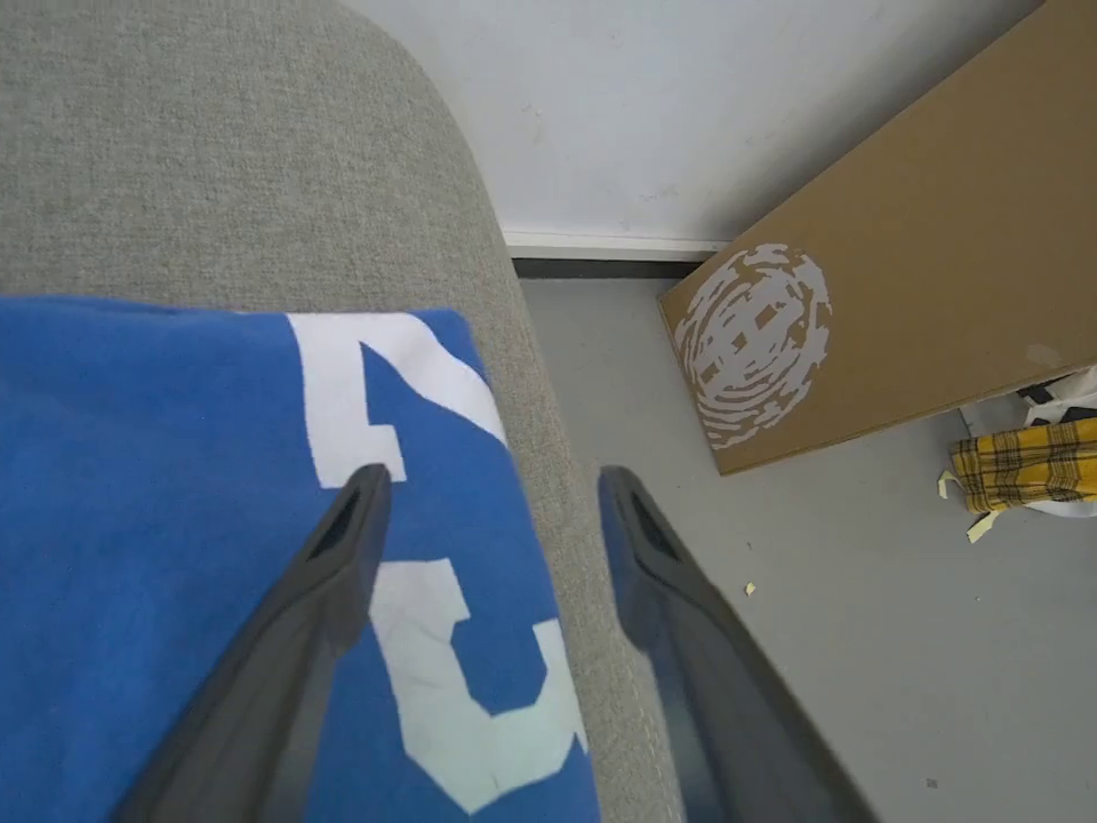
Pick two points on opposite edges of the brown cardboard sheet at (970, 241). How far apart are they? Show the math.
Actual size ≈ 23.9 cm
Endpoints: (926, 94), (1015, 386)
Size in the image = √((1015 - 926)² + (386 - 94)²) = 305 px
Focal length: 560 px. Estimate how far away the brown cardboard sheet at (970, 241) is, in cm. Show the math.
Depth = focal length × actual size / size in the image = 560 × 23.9 / 305 = 43.9 cm
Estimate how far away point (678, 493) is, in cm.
63.6
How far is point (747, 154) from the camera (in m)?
0.543
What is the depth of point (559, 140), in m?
0.462
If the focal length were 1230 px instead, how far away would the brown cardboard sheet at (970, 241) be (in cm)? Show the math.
Depth = focal length × actual size / size in the image = 1230 × 23.9 / 305 = 96.4 cm
